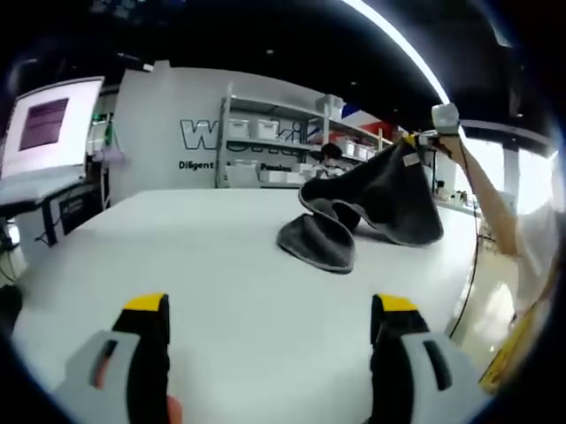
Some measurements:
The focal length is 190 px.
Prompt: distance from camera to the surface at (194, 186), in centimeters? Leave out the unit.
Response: 263.9

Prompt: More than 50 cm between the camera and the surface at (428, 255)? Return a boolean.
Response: false

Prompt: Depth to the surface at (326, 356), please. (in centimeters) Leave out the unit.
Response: 11.9

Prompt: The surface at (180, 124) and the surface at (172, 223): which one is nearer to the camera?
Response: surface at (172, 223)

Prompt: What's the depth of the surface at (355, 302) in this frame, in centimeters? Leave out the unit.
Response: 19.1

